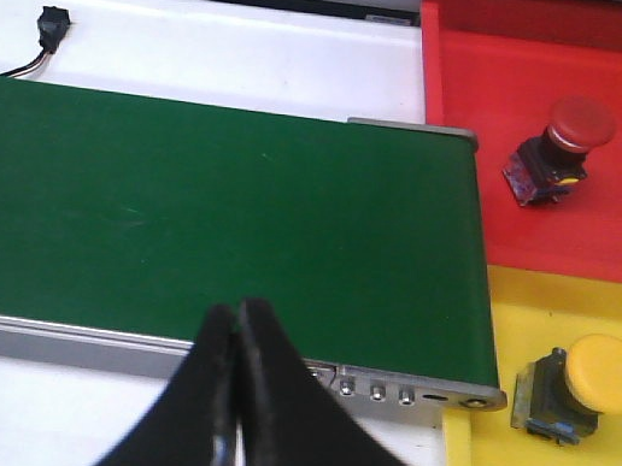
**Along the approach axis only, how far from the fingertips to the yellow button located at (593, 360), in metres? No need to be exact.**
It's 0.13 metres.

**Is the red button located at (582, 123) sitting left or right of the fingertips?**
Right, no doubt.

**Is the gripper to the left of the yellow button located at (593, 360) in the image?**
Yes

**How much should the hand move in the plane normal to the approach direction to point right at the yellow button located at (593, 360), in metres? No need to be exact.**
The gripper should go 0.17 metres right and 0.10 metres down.

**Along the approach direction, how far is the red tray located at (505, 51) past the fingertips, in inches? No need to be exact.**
It's 15 inches.

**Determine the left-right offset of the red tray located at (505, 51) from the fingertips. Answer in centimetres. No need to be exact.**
That's 22 centimetres right.

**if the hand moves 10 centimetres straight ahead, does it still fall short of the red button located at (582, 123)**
Yes

